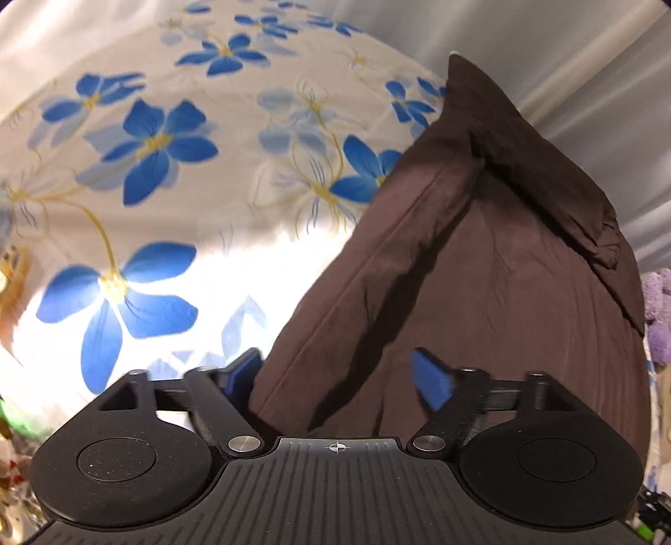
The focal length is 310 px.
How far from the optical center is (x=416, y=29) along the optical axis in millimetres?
428

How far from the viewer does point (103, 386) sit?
12.7 cm

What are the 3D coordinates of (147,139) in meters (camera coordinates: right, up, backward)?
(-0.147, 0.112, -0.197)

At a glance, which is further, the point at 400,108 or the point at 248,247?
the point at 400,108

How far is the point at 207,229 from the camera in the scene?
18.5 cm

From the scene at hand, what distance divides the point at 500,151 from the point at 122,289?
36.8 centimetres

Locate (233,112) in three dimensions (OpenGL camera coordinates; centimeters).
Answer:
(-8.7, 14.7, -23.3)

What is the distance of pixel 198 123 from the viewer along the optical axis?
217 millimetres

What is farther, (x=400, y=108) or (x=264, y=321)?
(x=400, y=108)

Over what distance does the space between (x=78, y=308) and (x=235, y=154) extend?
156 mm

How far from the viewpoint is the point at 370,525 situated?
4.0 cm

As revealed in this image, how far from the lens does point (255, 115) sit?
239 millimetres

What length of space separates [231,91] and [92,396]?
0.272 metres

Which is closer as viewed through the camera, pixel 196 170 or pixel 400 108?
pixel 196 170

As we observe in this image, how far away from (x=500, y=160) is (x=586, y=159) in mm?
441

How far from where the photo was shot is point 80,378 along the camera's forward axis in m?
0.123

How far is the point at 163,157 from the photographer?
19.5 cm
